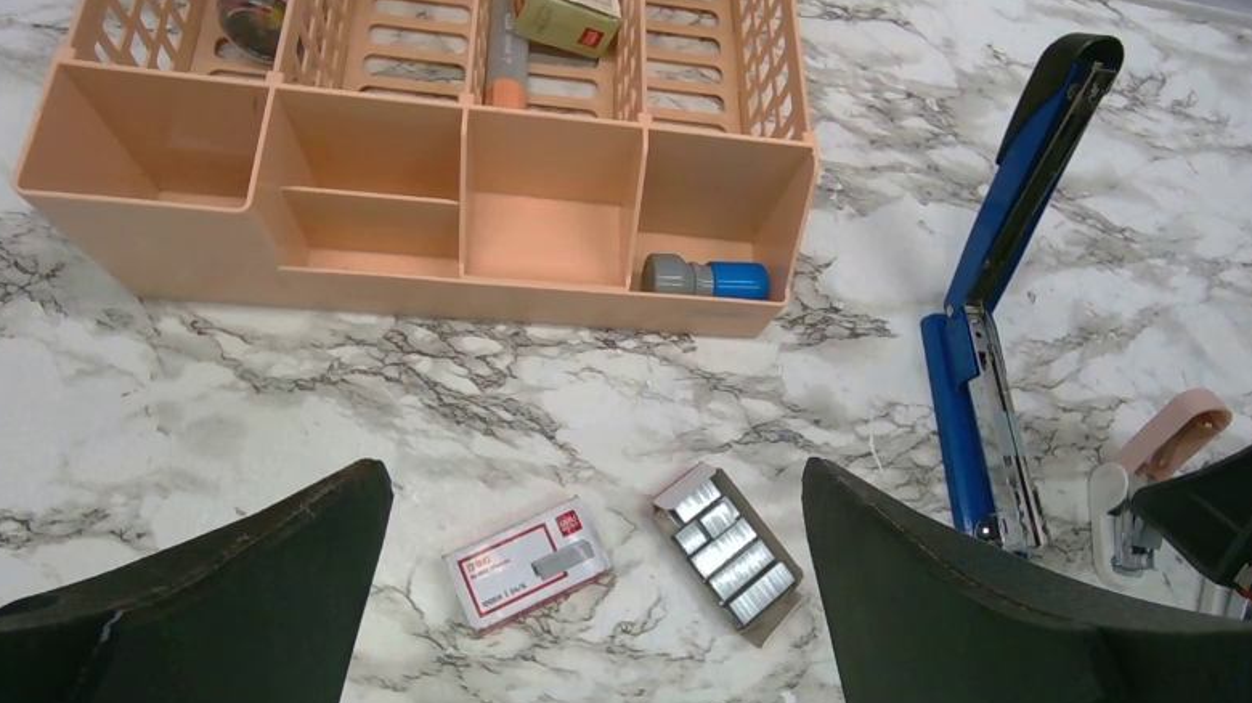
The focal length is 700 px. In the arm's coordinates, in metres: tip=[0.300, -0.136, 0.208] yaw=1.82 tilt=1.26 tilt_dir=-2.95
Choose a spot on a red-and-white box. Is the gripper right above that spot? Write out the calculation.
Red-and-white box: pixel (528, 564)
Where the gripper would land: (537, 575)
Offset right in the picture ≈ -0.004 m
Offset up in the picture ≈ 0.004 m
Picture right, in the arm's axes = (cos(yaw), sin(yaw)) = (cos(1.82), sin(1.82)) = (-0.247, 0.969)
Picture up, in the arm's axes = (-sin(yaw), cos(yaw)) = (-0.969, -0.247)
Move = offset right * picture right + offset up * picture up = -0.004 * (-0.247, 0.969) + 0.004 * (-0.969, -0.247) = (-0.003, -0.005) m
Target = tip + move = (0.300, -0.136) + (-0.003, -0.005) = (0.297, -0.141) m
Length of the move = sqrt((-0.003)^2 + (-0.005)^2) = 0.006 m
Lined up (within 0.02 m)? 0.006 < 0.02, so yes
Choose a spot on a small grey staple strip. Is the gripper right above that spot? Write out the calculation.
Small grey staple strip: pixel (572, 554)
Where the gripper would land: (537, 575)
Offset right in the picture ≈ 0.016 m
Offset up in the picture ≈ 0.009 m
Picture right, in the arm's axes = (cos(yaw), sin(yaw)) = (cos(1.82), sin(1.82)) = (-0.247, 0.969)
Picture up, in the arm's axes = (-sin(yaw), cos(yaw)) = (-0.969, -0.247)
Move = offset right * picture right + offset up * picture up = 0.016 * (-0.247, 0.969) + 0.009 * (-0.969, -0.247) = (-0.013, 0.013) m
Target = tip + move = (0.300, -0.136) + (-0.013, 0.013) = (0.287, -0.123) m
Length of the move = sqrt((-0.013)^2 + 0.013^2) = 0.018 m
Lined up (within 0.02 m)? 0.018 < 0.02, so yes
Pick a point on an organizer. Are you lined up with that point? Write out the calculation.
Organizer: pixel (623, 178)
Where the gripper would land: (537, 575)
Offset right in the picture ≈ 0.033 m
Offset up in the picture ≈ 0.189 m
Picture right, in the arm's axes = (cos(yaw), sin(yaw)) = (cos(1.82), sin(1.82)) = (-0.247, 0.969)
Picture up, in the arm's axes = (-sin(yaw), cos(yaw)) = (-0.969, -0.247)
Move = offset right * picture right + offset up * picture up = 0.033 * (-0.247, 0.969) + 0.189 * (-0.969, -0.247) = (-0.191, -0.015) m
Target = tip + move = (0.300, -0.136) + (-0.191, -0.015) = (0.109, -0.151) m
Length of the move = sqrt((-0.191)^2 + (-0.015)^2) = 0.192 m
Lined up (within 0.02 m)? 0.192 >= 0.02, so no
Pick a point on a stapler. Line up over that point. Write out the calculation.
Stapler: pixel (992, 490)
Where the gripper would land: (537, 575)
Offset right in the picture ≈ 0.238 m
Offset up in the picture ≈ 0.046 m
Picture right, in the arm's axes = (cos(yaw), sin(yaw)) = (cos(1.82), sin(1.82)) = (-0.247, 0.969)
Picture up, in the arm's axes = (-sin(yaw), cos(yaw)) = (-0.969, -0.247)
Move = offset right * picture right + offset up * picture up = 0.238 * (-0.247, 0.969) + 0.046 * (-0.969, -0.247) = (-0.103, 0.219) m
Target = tip + move = (0.300, -0.136) + (-0.103, 0.219) = (0.197, 0.083) m
Length of the move = sqrt((-0.103)^2 + 0.219^2) = 0.242 m
Lined up to begin with (within 0.02 m)? 0.242 >= 0.02, so no
